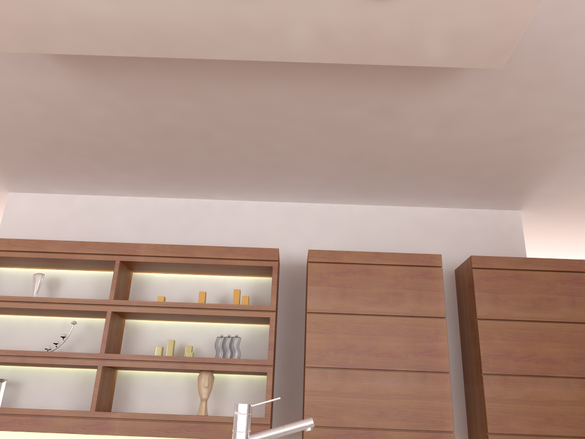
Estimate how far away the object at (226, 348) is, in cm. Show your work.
Endpoints: (228, 335), (228, 358)
Actual span ≈ 15.2 cm
Span in the image = 358 − 335 = 23 px
Focal length ≈ 510 px
Distance = focal length × actual span ÷ span in the image = 510 × 15.2 ÷ 23 = 337.0 cm
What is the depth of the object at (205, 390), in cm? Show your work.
Endpoints: (205, 371), (205, 415)
Actual span ≈ 28.3 cm
Span in the image = 415 − 371 = 44 px
Distance = focal length × actual span ÷ span in the image = 510 × 28.3 ÷ 44 = 328.0 cm
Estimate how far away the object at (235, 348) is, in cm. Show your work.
Endpoints: (236, 334), (235, 358)
Actual span ≈ 15.7 cm
Span in the image = √((236 − 235)² + (358 − 334)²) = 24 px
Distance = focal length × actual span ÷ span in the image = 510 × 15.7 ÷ 24 = 333.6 cm
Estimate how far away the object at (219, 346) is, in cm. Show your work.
Endpoints: (220, 335), (219, 358)
Actual span ≈ 15.1 cm
Span in the image = √((220 − 219)² + (358 − 335)²) = 23 px
Distance = focal length × actual span ÷ span in the image = 510 × 15.1 ÷ 23 = 334.8 cm
